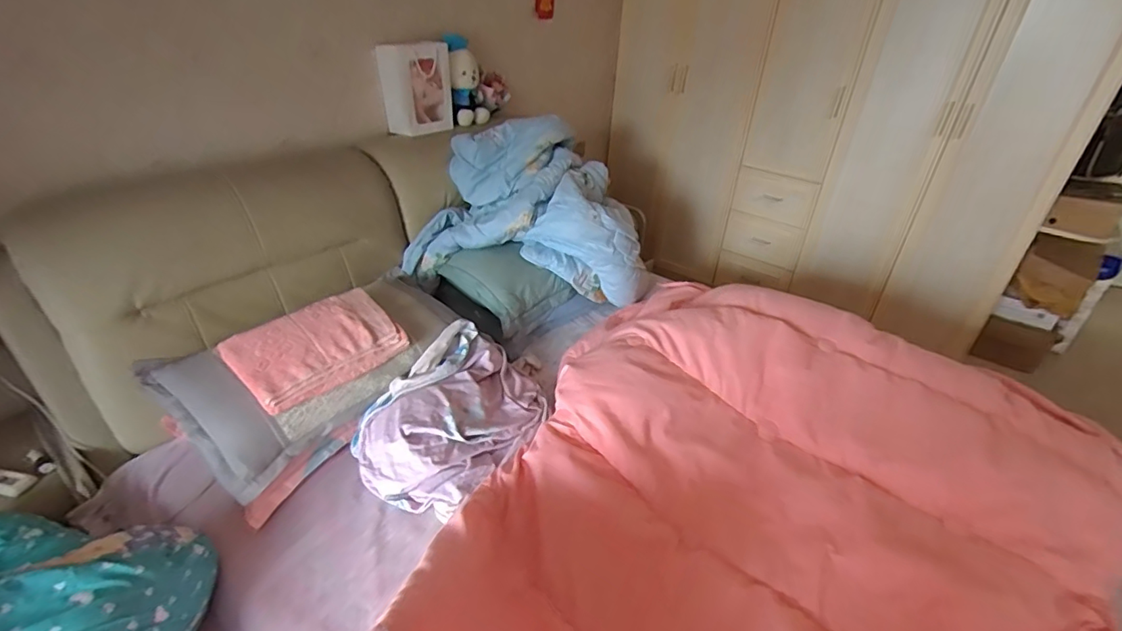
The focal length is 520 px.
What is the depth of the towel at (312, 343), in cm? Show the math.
Edges: (240, 380), (387, 313)
Actual size ≈ 40.2 cm
Size in pixels = √((387 - 240)² + (380 - 313)²) = 162 px
Depth = focal length · actual size / size in pixels = 520 · 40.2 / 162 = 129.0 cm
